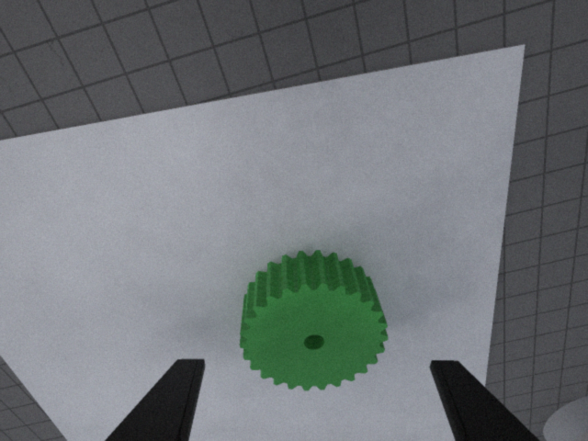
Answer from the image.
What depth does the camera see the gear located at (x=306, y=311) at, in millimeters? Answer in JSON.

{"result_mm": 135}

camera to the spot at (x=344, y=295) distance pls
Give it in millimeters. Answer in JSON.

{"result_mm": 132}

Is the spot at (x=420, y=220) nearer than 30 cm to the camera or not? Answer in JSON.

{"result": true}

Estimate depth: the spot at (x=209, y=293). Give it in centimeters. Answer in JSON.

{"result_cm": 15.5}

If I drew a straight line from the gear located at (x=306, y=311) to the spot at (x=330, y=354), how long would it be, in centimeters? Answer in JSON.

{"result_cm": 2.3}

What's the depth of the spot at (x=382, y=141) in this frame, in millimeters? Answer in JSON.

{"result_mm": 126}

